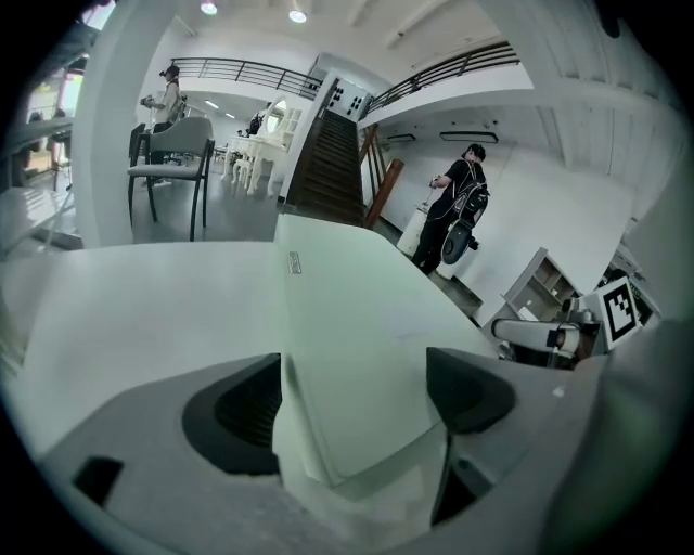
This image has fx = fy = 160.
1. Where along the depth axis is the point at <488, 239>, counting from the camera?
2065 millimetres
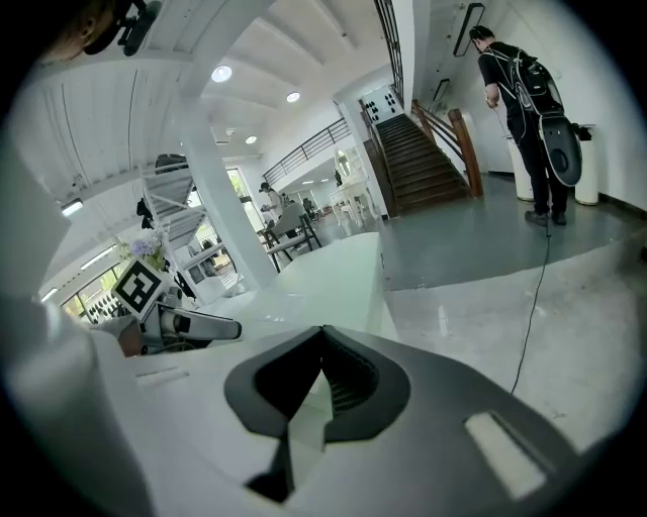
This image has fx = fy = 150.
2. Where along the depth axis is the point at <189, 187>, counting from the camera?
1392 millimetres
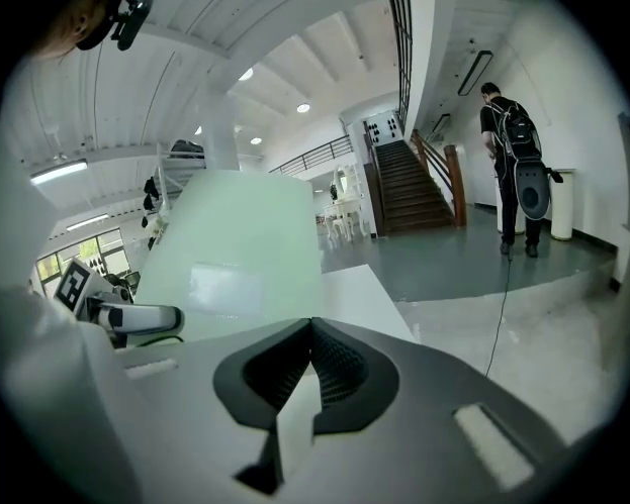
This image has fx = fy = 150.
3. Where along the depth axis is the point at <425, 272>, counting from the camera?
1182 millimetres
